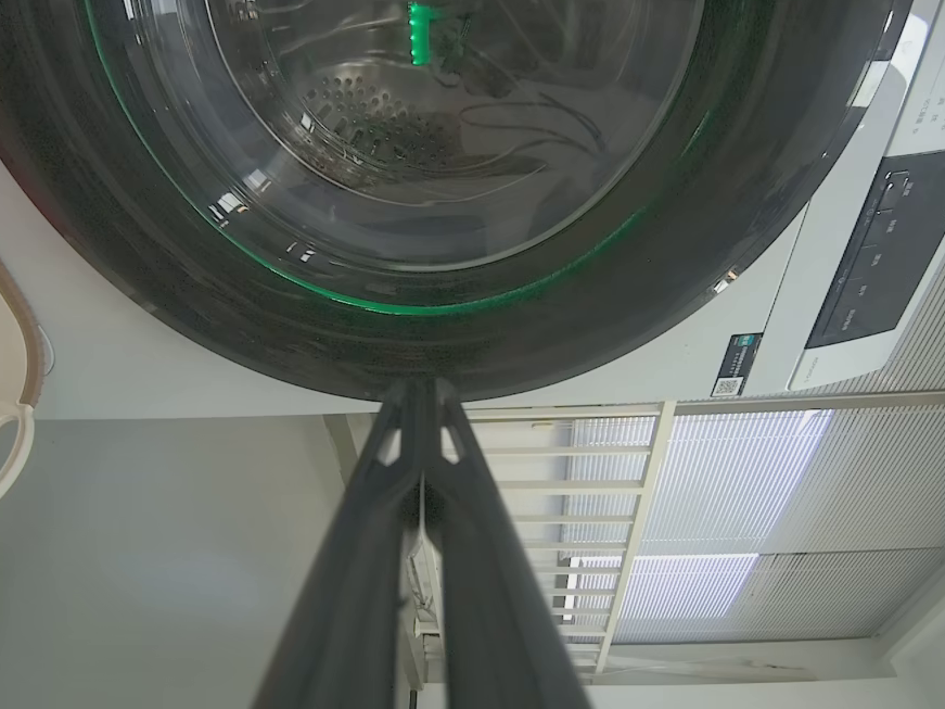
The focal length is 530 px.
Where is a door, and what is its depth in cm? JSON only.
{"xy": [420, 351], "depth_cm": 38.5}
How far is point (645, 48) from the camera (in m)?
0.298
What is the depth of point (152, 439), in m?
0.830
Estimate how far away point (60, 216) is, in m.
0.328
